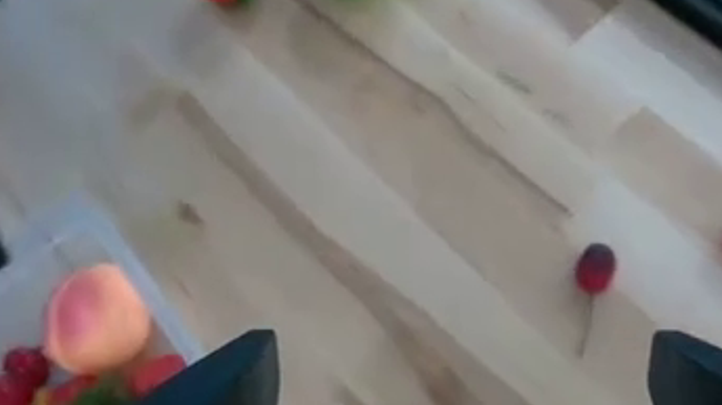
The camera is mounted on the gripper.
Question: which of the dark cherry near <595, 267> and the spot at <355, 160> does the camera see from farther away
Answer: the spot at <355, 160>

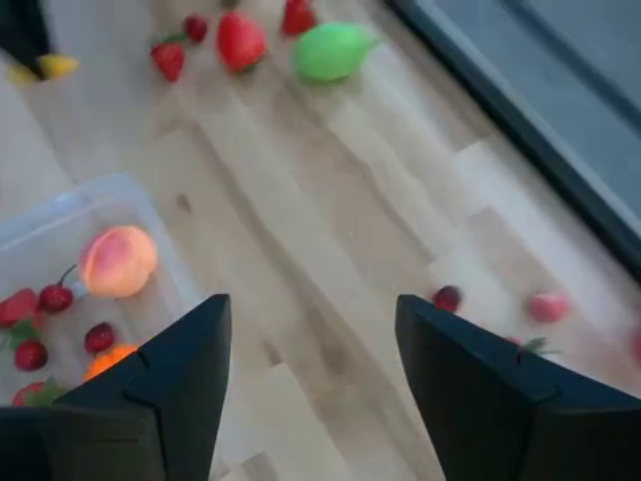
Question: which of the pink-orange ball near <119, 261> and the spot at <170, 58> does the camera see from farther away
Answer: the spot at <170, 58>

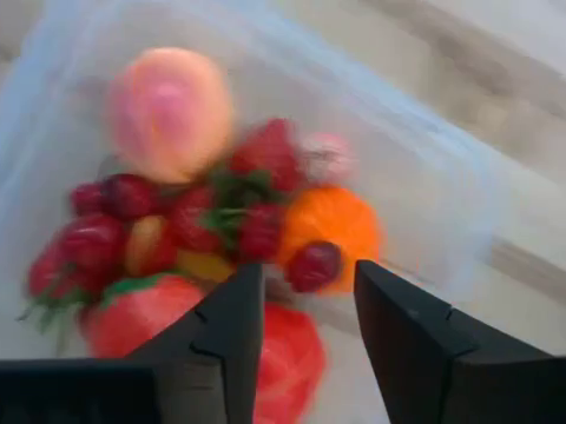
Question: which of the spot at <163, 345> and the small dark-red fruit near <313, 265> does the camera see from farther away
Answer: the small dark-red fruit near <313, 265>

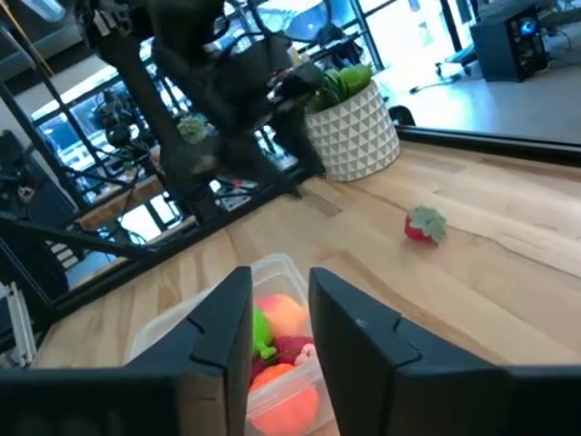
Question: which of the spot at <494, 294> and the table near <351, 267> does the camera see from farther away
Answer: the table near <351, 267>

